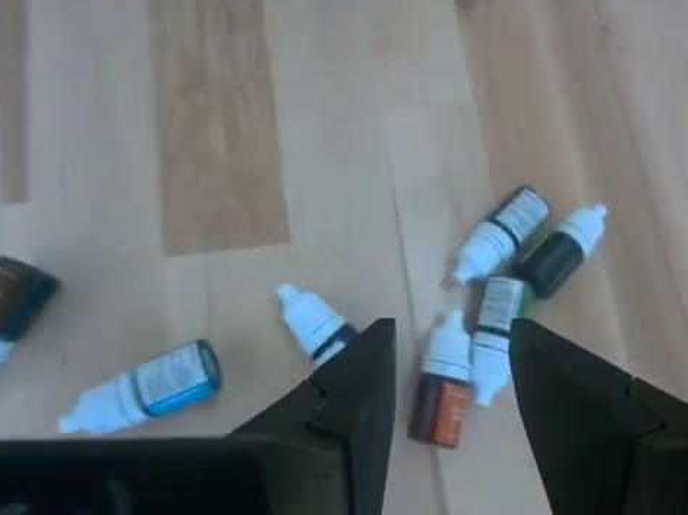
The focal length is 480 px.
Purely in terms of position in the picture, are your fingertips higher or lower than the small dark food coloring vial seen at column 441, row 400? Higher
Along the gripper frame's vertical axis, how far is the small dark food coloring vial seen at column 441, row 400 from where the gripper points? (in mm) 49 mm down
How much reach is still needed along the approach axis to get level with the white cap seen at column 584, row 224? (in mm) About 90 mm
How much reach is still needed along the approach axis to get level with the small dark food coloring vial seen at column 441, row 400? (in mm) About 41 mm
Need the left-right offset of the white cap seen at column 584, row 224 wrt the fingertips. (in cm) 6.1 cm right
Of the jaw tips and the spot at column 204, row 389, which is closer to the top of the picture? The jaw tips
